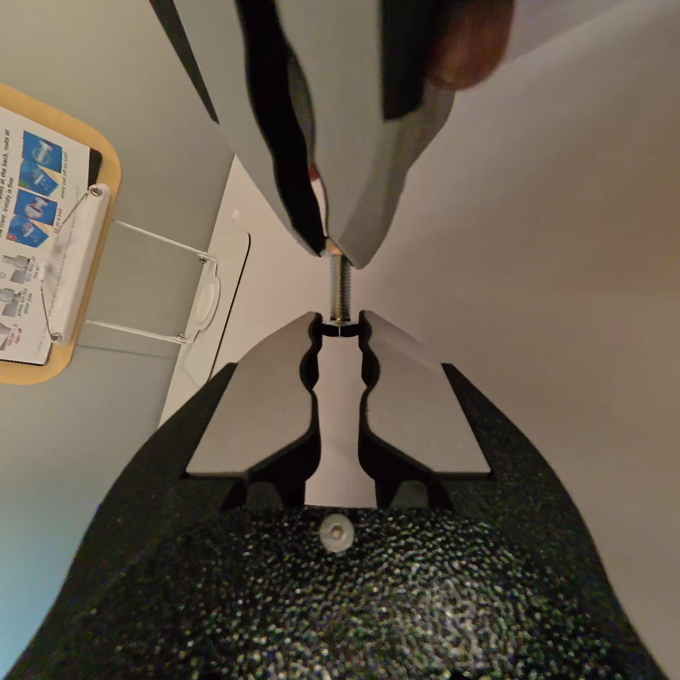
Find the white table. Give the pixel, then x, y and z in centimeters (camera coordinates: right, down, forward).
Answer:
(533, 294), at (8.5, -2.0, 12.5)

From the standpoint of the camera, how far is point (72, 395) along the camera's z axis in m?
0.444

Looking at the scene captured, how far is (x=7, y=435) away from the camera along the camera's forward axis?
1.336ft

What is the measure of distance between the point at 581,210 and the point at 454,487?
0.128 meters

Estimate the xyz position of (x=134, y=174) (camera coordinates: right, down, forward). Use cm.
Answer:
(-31.8, -25.5, 44.0)

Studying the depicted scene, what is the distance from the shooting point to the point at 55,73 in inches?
14.63

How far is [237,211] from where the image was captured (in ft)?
1.456

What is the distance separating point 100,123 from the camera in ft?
1.331

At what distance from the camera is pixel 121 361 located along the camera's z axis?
0.475 meters

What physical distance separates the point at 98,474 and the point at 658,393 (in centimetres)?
67.5

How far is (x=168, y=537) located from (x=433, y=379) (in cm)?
7.5

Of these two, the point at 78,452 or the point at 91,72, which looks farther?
the point at 78,452

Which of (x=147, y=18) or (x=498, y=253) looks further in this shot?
(x=147, y=18)

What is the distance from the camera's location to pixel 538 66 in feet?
0.474

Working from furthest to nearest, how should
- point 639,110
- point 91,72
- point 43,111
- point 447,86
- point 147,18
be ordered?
point 147,18 > point 91,72 > point 43,111 > point 639,110 > point 447,86

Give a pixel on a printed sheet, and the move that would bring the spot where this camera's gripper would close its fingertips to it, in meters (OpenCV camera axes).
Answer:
(47,235), offset (-0.356, -0.117, 0.204)

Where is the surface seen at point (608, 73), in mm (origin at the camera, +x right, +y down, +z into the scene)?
(114, -114, 122)

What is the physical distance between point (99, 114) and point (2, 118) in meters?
0.128

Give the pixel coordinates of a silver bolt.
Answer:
(340, 287)

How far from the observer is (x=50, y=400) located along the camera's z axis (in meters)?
0.430
